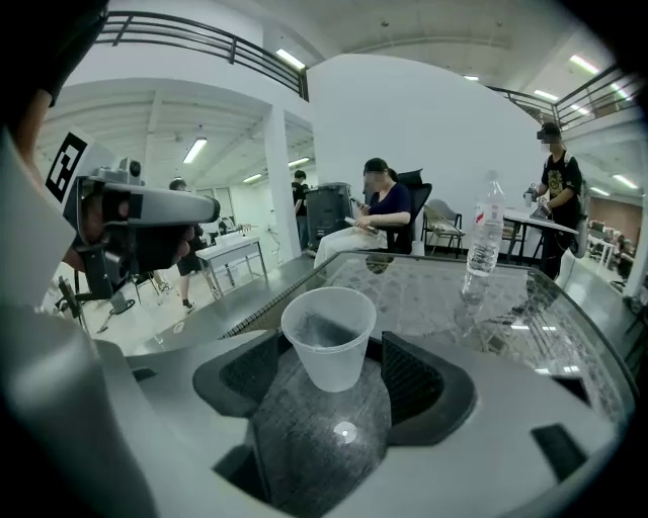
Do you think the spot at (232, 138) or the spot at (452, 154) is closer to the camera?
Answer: The spot at (452, 154).
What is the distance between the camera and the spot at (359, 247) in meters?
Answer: 1.04 meters.
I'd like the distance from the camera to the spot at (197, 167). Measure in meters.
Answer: 3.25 meters.
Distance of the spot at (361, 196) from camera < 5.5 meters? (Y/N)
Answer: Y.
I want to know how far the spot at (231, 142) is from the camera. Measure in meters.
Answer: 2.58 meters.
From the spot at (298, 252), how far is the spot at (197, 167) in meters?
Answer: 4.18 meters.
